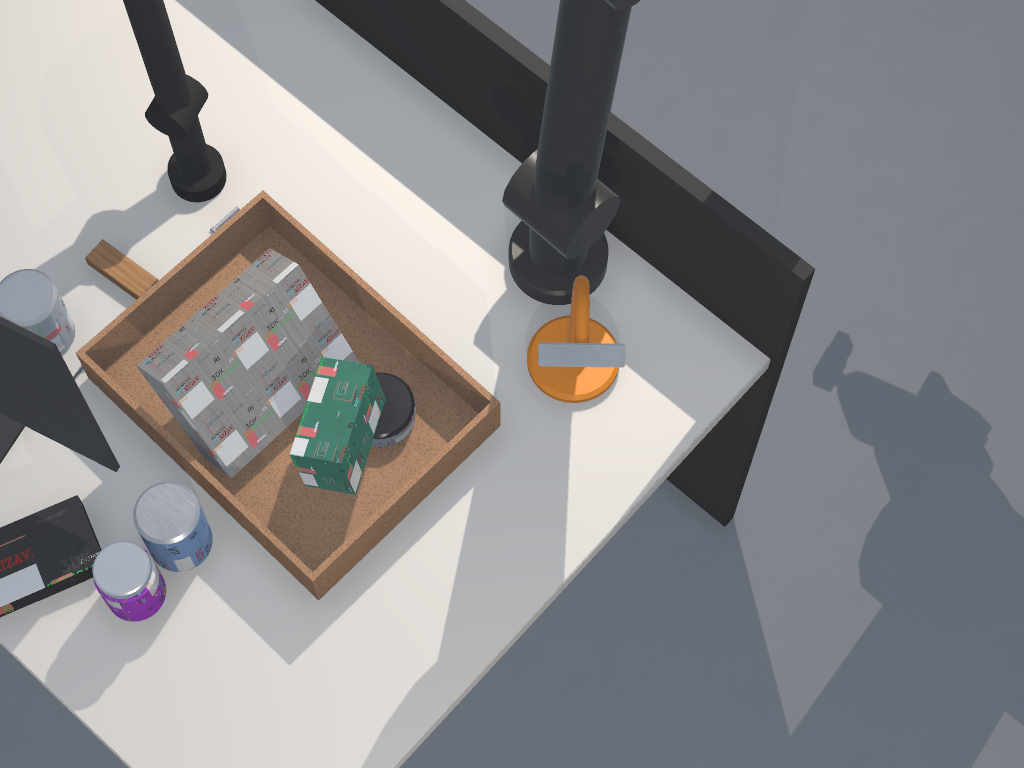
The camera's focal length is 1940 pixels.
Say the depth of the can seen at [37, 306]. About 2.25 m.
I want the depth gap: how far behind the jar seen at [129, 581] is the spot at [810, 156]? About 1.02 m.
How far does the camera sit from the block seen at [120, 269]? About 2.36 m.
In this image, which is closer: the spot at [403, 364] or the spot at [604, 714]? The spot at [403, 364].
